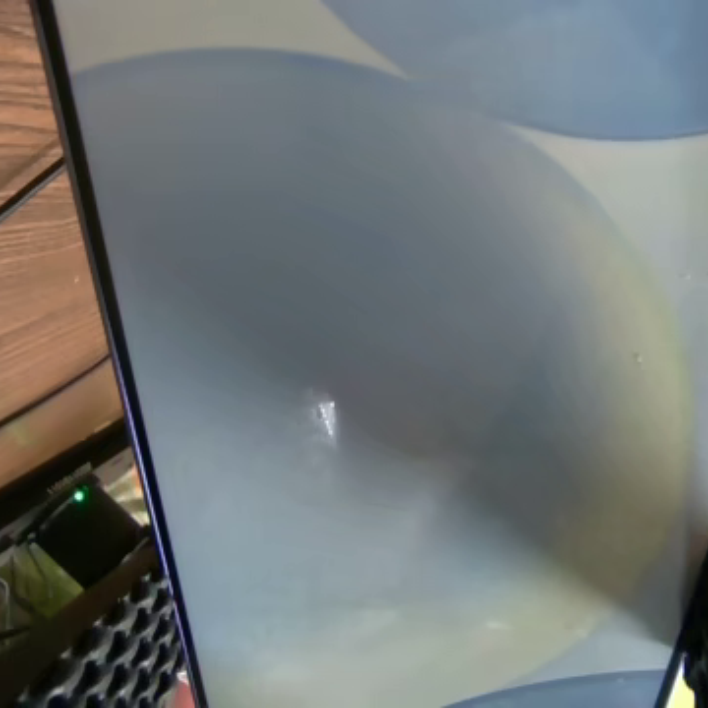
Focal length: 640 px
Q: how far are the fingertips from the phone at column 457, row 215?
About 6 centimetres
